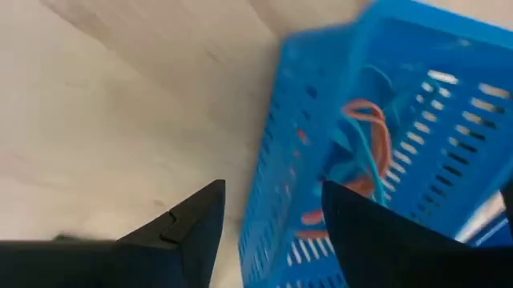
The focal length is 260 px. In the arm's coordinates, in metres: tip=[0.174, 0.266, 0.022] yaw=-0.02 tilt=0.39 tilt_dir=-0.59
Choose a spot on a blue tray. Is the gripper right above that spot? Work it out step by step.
Blue tray: at (437, 148)
Spot straight below the gripper: (264, 165)
Gap right in the picture ≈ 0.097 m
Gap up in the picture ≈ -0.003 m
Picture right, in the arm's axes = (cos(yaw), sin(yaw)) = (cos(-0.02), sin(-0.02)) = (1.000, -0.020)
Picture up, in the arm's axes = (-sin(yaw), cos(yaw)) = (0.020, 1.000)
Move = gap right × picture right + gap up × picture up = 0.097 × (1.000, -0.020) + (-0.003) × (0.020, 1.000) = (0.097, -0.005) m
Target = tip + move = (0.174, 0.266) + (0.097, -0.005) = (0.271, 0.261) m
Length of the move = √(0.097² + (-0.005)²) = 0.097 m
Lined up (within 0.02 m)? 0.097 ≥ 0.02, so no
